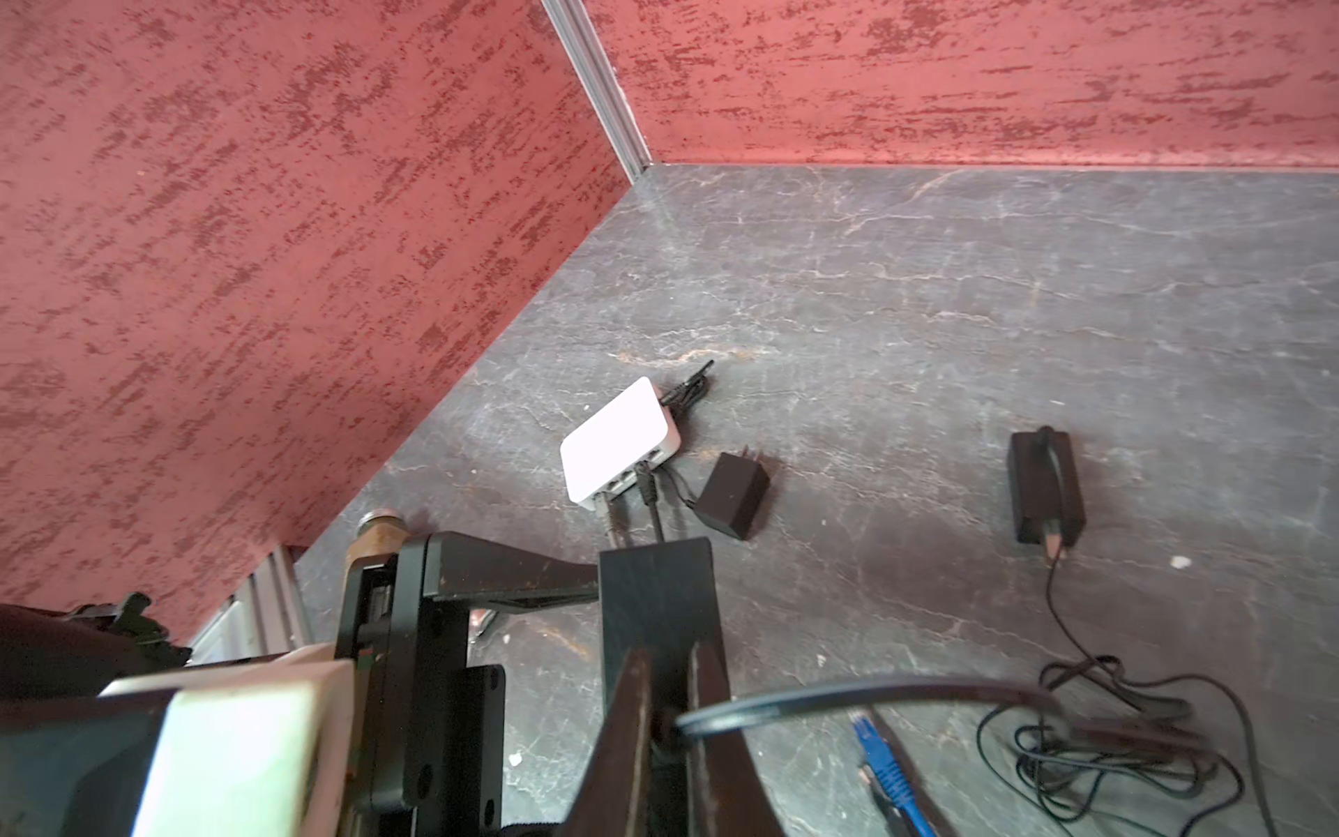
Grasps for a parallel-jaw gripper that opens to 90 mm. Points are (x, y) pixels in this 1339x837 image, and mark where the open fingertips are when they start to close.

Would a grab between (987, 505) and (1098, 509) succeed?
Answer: Yes

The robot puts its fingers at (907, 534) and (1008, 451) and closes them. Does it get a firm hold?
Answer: No

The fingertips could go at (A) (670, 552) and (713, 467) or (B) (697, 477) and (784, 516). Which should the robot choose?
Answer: B

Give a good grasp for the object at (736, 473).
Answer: [[683, 504], [794, 492]]

